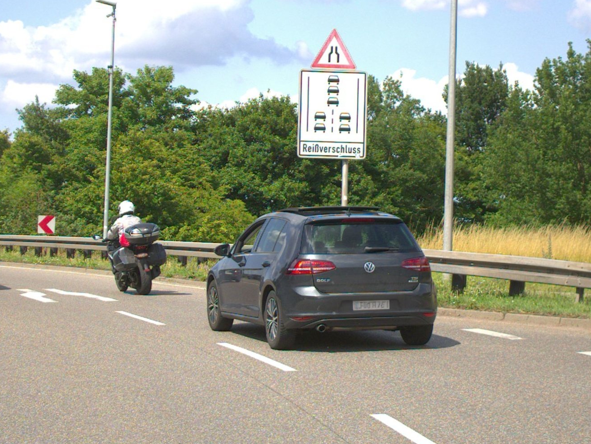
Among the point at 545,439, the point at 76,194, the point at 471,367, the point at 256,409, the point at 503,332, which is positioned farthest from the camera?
the point at 76,194

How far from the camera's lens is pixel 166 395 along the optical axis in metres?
12.5

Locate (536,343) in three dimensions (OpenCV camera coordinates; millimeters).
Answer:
(2637, 1314, 16914)

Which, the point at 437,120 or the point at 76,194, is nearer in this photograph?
the point at 76,194

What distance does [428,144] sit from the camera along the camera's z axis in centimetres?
7798

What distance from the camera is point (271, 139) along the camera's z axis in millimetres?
69731

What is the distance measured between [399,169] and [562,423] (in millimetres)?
65461

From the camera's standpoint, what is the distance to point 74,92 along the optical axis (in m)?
75.2

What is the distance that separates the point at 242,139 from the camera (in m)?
71.0

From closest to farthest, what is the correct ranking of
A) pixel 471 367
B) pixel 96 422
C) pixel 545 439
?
1. pixel 545 439
2. pixel 96 422
3. pixel 471 367

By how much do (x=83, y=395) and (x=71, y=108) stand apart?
64.0 metres

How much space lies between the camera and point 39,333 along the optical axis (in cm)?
1852

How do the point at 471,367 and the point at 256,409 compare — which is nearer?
the point at 256,409

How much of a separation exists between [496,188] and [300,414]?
63.1m

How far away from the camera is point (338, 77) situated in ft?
92.6

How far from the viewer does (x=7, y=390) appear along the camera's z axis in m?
12.9

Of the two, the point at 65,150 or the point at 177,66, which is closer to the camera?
the point at 65,150

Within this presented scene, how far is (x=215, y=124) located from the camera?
244 feet

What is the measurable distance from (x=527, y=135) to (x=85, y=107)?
21554 millimetres

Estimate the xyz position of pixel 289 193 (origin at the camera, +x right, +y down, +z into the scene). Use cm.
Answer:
(-28, -123, 6824)

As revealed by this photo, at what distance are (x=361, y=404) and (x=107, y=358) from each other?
425cm

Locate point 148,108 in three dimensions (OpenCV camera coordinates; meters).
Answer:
(-6.95, -5.29, 72.46)

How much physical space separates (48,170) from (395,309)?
47261 mm
